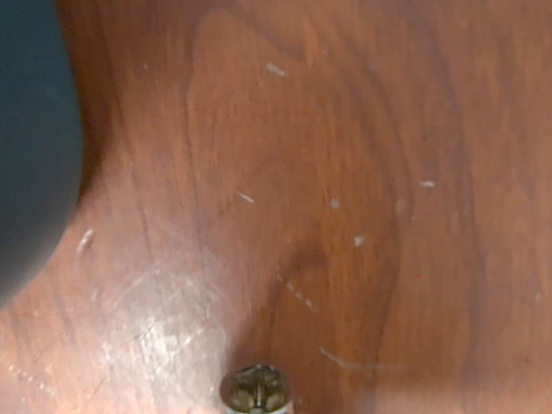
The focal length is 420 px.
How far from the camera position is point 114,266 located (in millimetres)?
95

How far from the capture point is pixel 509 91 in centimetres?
8.0

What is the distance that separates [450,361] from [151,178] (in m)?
0.076

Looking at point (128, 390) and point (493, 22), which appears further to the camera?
point (128, 390)

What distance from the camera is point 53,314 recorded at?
10.0 cm

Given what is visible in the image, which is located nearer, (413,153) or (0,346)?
(413,153)

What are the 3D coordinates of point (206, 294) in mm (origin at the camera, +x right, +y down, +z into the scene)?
(-16, 19, 95)

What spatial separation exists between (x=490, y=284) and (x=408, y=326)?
19 millimetres

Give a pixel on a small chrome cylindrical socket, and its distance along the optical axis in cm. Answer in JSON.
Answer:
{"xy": [257, 398], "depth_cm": 9.0}

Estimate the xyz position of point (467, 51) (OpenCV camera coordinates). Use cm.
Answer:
(3.5, -2.6, 7.9)

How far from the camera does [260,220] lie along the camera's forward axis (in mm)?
90

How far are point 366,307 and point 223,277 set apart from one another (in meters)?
0.032

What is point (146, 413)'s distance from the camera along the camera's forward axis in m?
0.105

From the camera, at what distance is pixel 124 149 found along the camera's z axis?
8.8 centimetres

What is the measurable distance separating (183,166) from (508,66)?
0.065 metres

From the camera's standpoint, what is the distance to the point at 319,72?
0.081 metres

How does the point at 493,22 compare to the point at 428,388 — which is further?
the point at 428,388

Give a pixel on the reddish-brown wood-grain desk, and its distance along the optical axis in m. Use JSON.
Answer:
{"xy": [525, 105], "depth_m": 0.080}

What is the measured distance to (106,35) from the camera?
82 millimetres
